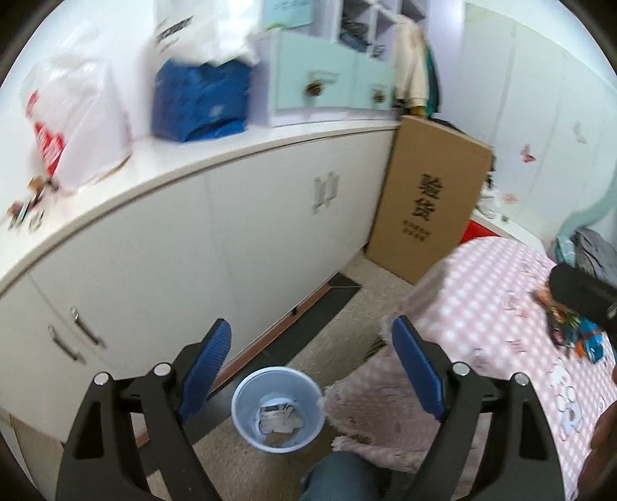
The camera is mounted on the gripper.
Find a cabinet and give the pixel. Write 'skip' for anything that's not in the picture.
231,239
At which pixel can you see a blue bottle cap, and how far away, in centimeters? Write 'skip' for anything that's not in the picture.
skip
